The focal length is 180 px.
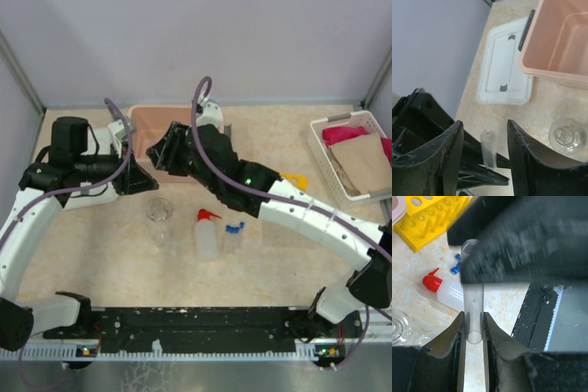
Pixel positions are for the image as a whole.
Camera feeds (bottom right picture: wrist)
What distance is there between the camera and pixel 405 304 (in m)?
0.37

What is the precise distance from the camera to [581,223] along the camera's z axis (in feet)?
0.22

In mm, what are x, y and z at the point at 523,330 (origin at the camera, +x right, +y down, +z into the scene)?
(95, 103, 509)

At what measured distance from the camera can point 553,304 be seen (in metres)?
0.59

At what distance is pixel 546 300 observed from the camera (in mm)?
579

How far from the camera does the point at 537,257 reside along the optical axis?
0.229 feet

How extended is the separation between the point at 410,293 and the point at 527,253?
36.5 centimetres

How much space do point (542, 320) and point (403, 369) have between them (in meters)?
0.55

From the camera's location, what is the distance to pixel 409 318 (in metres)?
0.36

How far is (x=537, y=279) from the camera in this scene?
0.07m

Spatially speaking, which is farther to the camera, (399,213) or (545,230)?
(399,213)

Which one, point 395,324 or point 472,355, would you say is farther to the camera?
point 472,355

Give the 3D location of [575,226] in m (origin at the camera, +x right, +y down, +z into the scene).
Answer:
(0.030, -0.024, 0.066)

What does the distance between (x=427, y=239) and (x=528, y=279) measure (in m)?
0.40

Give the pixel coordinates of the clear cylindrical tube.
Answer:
[474, 314]

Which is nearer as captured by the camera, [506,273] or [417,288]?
[506,273]

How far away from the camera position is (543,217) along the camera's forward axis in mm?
62

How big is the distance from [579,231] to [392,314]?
36.9cm
